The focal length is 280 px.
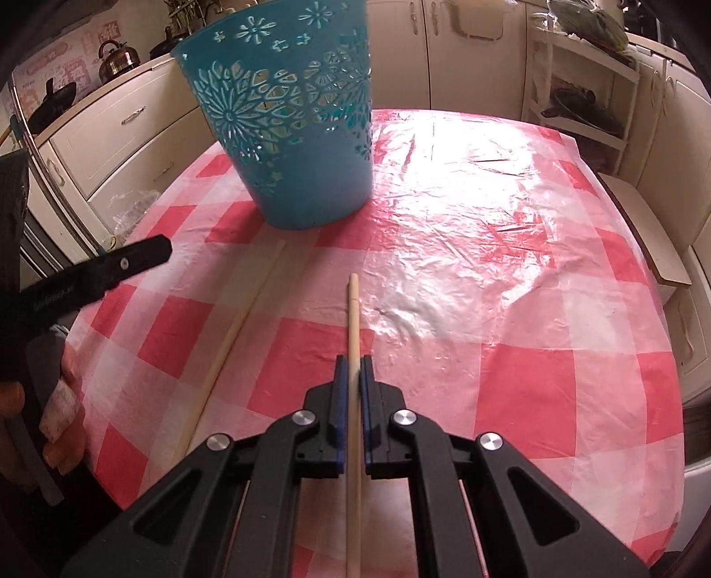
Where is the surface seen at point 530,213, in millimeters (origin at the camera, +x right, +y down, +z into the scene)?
(137, -60, 178)

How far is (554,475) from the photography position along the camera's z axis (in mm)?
77

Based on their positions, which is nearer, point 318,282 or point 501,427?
point 501,427

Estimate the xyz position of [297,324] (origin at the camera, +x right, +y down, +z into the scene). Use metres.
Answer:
(-0.032, 0.020, 0.151)

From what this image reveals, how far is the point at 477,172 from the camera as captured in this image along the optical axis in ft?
0.710

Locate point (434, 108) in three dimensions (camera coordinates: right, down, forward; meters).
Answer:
(0.337, -0.777, 0.957)

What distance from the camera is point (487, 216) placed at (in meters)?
0.181

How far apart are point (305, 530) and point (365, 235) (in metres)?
0.178

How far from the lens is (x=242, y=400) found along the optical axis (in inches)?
5.01

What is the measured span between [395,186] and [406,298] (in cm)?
11.3

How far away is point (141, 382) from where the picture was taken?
13.9cm

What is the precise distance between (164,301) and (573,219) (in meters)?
0.339

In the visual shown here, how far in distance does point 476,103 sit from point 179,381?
128.1 centimetres

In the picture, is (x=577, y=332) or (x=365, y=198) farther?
(x=365, y=198)

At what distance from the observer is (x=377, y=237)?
183 millimetres

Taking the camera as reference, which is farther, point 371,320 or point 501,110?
point 501,110

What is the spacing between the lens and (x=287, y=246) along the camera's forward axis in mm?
192

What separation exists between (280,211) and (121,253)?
0.114 meters

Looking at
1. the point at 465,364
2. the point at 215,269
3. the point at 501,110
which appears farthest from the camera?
the point at 501,110

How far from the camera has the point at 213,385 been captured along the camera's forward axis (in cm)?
13.4

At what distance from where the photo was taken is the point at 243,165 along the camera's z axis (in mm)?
157

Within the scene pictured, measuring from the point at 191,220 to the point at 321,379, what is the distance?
0.723ft

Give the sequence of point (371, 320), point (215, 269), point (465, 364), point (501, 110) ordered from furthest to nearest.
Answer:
point (501, 110) > point (215, 269) > point (371, 320) > point (465, 364)
